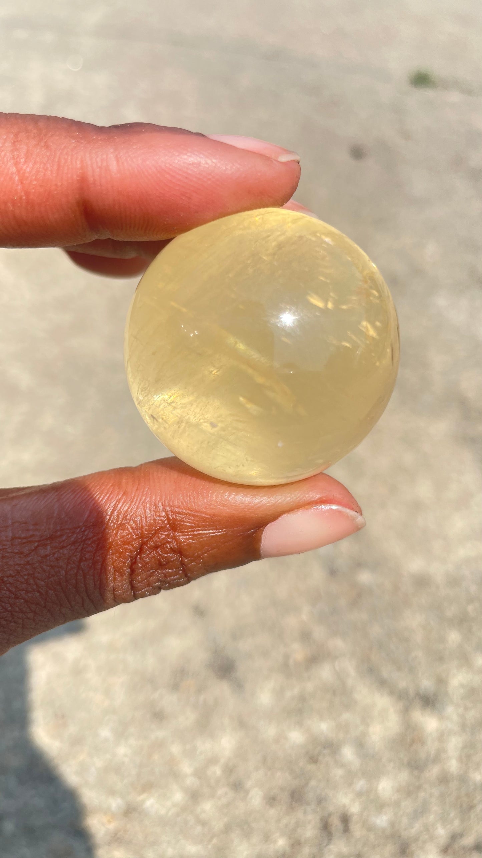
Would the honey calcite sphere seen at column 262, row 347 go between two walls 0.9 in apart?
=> No.
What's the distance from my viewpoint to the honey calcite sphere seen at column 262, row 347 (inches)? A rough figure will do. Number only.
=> 4
